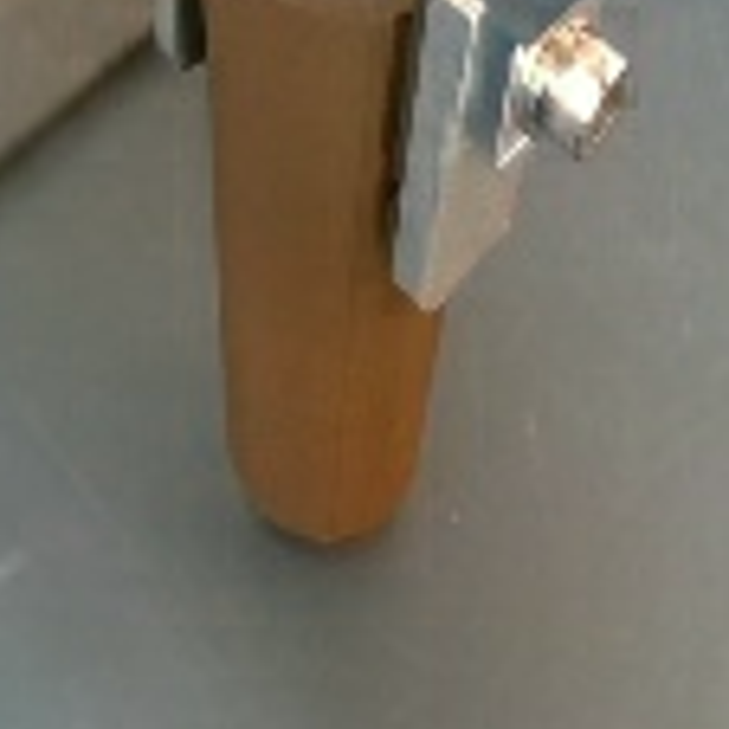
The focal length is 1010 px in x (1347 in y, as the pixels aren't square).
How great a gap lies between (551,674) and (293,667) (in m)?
0.050

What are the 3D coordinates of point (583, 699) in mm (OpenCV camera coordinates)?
(42, 48, 201)

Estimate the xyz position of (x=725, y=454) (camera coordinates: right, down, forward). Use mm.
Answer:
(77, 14, 227)

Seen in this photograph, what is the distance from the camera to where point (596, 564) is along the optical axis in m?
0.215

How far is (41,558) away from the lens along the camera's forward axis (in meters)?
0.210

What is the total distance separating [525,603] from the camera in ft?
0.688

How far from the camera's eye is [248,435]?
19.5 cm

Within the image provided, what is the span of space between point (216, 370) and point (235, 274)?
0.070 meters

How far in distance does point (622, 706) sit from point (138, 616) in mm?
96

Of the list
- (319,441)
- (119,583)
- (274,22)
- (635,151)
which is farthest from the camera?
(635,151)

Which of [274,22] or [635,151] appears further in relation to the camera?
[635,151]

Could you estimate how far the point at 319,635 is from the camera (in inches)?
8.06

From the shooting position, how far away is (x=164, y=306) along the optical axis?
240 millimetres

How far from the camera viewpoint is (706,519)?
220mm

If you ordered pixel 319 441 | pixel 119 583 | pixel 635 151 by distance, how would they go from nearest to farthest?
pixel 319 441 < pixel 119 583 < pixel 635 151

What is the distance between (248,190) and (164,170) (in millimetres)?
118

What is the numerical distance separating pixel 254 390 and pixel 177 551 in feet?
0.142

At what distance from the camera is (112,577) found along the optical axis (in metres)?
0.208

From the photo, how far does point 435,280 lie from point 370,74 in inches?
0.93

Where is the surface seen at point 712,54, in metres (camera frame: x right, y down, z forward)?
(0.094, -0.064, 0.284)

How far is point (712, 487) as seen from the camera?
0.224m

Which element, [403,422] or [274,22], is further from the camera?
[403,422]
